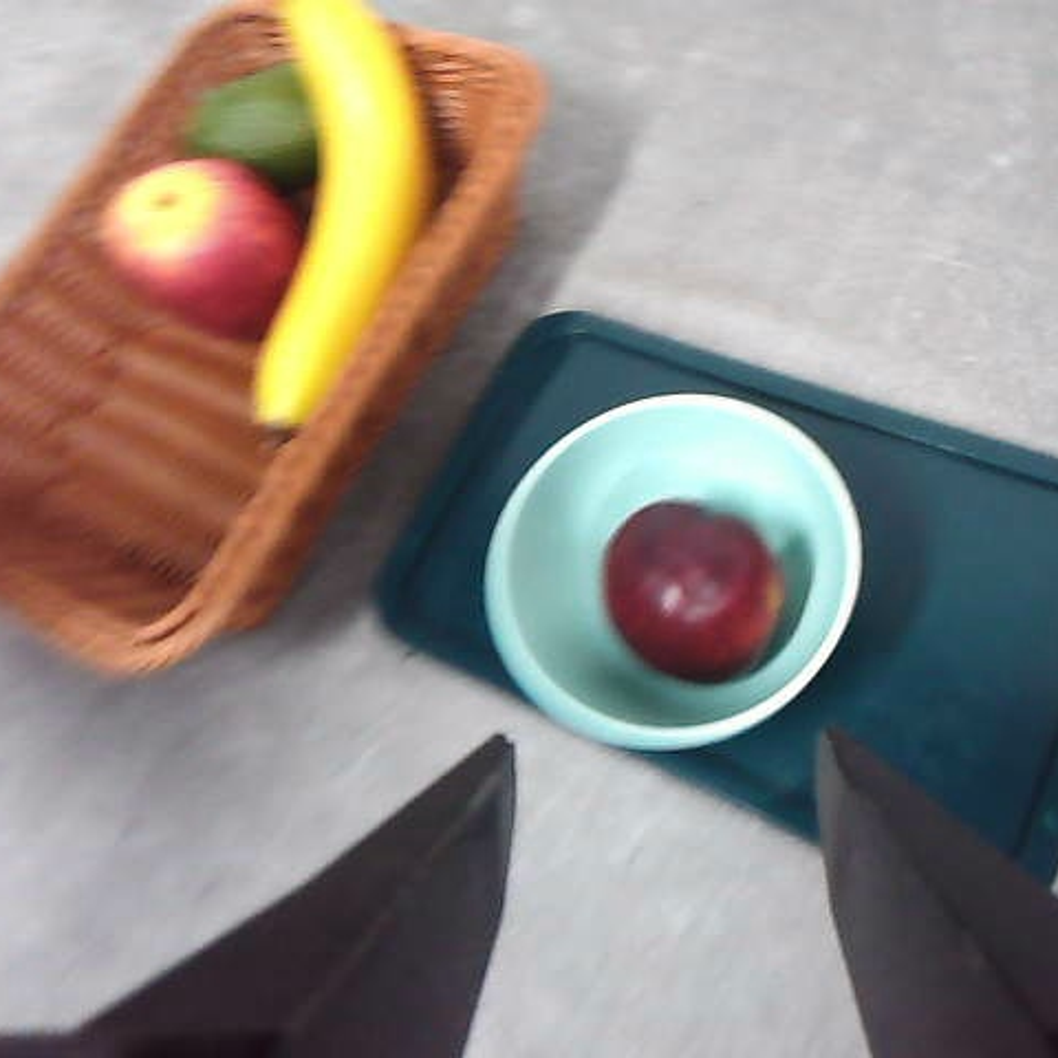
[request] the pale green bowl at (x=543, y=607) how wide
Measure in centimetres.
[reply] 12.3 centimetres.
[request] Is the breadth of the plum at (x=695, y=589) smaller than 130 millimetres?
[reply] Yes.
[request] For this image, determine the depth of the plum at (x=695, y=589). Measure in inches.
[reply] 12.3 inches.
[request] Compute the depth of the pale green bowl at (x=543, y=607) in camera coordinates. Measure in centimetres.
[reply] 34.3 centimetres.
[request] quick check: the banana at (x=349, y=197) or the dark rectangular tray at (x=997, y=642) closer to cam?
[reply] The dark rectangular tray.
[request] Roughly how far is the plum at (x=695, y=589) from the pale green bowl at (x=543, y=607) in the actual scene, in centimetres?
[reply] 6.0 centimetres.
